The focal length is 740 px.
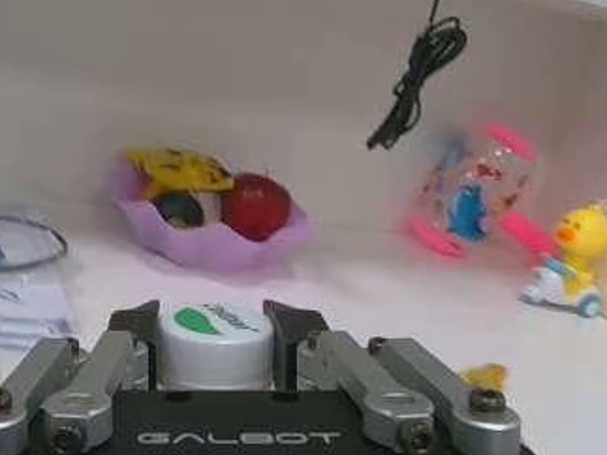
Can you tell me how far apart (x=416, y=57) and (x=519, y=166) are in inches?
15.38

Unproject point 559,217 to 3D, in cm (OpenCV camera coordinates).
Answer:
(35.5, -1.8, 111.5)

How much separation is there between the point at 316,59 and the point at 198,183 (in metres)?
0.23

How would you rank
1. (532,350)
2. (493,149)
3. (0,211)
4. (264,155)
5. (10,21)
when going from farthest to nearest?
1. (493,149)
2. (264,155)
3. (532,350)
4. (10,21)
5. (0,211)

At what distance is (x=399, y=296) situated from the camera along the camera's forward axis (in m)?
0.81

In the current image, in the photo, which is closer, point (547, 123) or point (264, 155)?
point (264, 155)

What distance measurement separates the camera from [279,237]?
2.326ft

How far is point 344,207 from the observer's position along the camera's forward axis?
98.5 centimetres

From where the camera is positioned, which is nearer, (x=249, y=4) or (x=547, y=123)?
(x=249, y=4)

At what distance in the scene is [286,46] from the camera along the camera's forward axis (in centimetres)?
85.7

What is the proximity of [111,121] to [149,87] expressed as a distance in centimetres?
5.7

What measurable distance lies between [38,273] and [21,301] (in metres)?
0.05

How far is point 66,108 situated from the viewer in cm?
76.6

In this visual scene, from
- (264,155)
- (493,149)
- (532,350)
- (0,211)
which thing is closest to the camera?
(0,211)

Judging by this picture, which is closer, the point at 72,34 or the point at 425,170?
the point at 72,34

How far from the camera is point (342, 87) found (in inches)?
35.96

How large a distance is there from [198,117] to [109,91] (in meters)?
0.11

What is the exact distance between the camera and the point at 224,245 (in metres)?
0.69

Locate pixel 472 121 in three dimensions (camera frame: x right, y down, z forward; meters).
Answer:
(0.223, -0.145, 1.026)

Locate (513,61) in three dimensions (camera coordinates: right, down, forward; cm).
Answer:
(27.6, -22.3, 101.8)

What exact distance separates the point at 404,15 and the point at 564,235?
315 mm

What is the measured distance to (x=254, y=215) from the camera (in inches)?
30.05

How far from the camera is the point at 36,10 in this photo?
71.1 centimetres
